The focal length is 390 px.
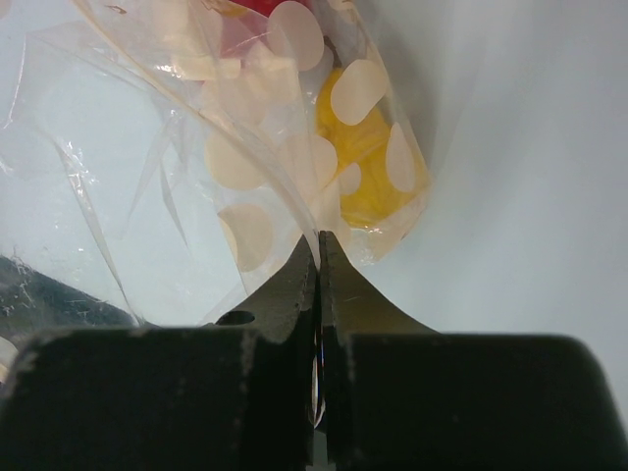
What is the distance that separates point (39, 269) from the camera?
0.380 meters

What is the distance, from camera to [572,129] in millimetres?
204

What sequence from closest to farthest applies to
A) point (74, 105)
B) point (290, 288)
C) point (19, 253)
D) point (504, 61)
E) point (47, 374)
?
point (47, 374) < point (290, 288) < point (504, 61) < point (74, 105) < point (19, 253)

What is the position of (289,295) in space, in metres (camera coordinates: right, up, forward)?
(-0.005, -0.013, 0.089)

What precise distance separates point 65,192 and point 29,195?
0.045 meters

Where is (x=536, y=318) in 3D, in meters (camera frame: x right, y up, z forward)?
(0.136, -0.049, 0.230)

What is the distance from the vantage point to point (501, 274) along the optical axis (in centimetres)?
23.1

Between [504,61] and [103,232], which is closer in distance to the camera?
[504,61]

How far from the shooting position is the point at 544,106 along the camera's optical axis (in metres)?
0.207

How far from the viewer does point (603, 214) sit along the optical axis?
0.206 m

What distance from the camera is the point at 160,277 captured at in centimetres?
34.2

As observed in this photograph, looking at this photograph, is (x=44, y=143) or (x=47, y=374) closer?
(x=47, y=374)

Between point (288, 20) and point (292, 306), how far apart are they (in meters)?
0.199

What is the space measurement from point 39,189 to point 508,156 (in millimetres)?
389

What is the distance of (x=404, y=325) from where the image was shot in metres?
0.072

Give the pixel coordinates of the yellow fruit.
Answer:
(368,146)

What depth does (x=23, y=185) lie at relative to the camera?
360mm

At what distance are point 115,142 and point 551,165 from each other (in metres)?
0.315
